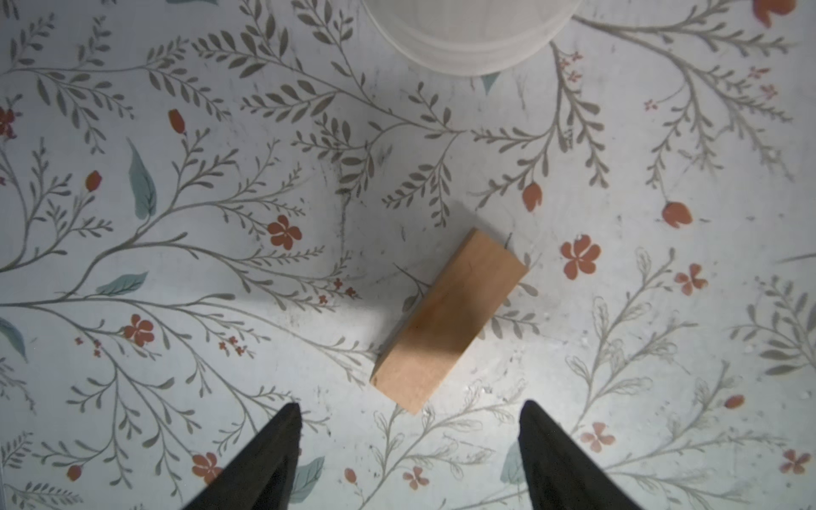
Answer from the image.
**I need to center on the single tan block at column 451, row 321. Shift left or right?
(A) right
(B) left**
(A)

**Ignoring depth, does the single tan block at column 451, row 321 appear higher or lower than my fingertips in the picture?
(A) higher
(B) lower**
(A)

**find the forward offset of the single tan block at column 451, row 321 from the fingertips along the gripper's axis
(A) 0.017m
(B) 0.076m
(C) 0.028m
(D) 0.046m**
(C)

